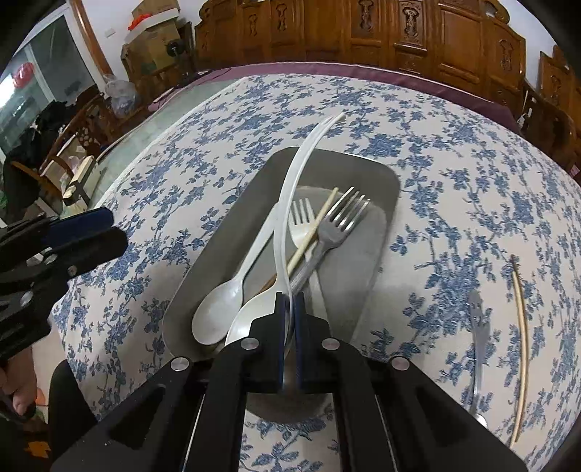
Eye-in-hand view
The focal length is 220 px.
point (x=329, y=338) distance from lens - 82 mm.
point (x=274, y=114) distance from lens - 359 mm.
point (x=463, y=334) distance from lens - 137 mm.
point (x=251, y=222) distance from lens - 207 mm.
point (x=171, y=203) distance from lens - 281 mm.
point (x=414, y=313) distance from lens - 158 mm.
